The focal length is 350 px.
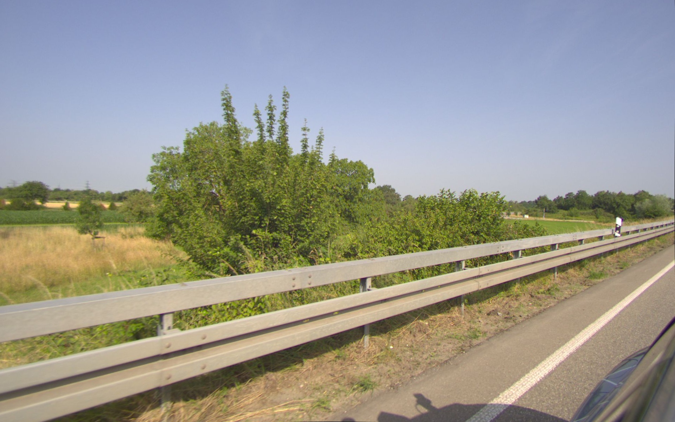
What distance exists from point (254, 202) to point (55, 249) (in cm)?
2210

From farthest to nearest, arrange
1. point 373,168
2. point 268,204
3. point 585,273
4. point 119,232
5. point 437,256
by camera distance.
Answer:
point 373,168 > point 119,232 > point 437,256 > point 585,273 > point 268,204

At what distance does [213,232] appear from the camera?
24.3 ft

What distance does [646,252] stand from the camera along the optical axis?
12664 mm

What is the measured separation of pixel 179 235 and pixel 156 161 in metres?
30.7

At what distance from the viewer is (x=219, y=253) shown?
6247 millimetres

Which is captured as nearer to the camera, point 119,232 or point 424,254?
point 424,254

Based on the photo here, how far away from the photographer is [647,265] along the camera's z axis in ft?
30.5

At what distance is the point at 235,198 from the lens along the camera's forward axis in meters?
8.07

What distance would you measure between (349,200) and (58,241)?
146 feet

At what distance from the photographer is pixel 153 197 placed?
3015cm

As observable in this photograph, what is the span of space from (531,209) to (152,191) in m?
30.4

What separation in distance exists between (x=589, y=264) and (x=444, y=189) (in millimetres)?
5570

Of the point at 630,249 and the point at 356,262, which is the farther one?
the point at 630,249

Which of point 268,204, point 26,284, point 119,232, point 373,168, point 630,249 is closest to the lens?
point 268,204

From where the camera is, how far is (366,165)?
69.0 metres

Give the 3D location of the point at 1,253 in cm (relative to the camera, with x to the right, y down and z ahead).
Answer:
(-2195, 297, 2315)

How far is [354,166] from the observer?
6421 centimetres

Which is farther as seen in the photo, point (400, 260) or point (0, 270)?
point (0, 270)

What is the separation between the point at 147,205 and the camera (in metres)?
66.5

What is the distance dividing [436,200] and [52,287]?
18.9 meters

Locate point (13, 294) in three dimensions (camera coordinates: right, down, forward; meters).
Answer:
(-14.62, 3.86, 15.96)

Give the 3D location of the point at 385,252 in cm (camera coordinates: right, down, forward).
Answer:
(152, 126, 1006)
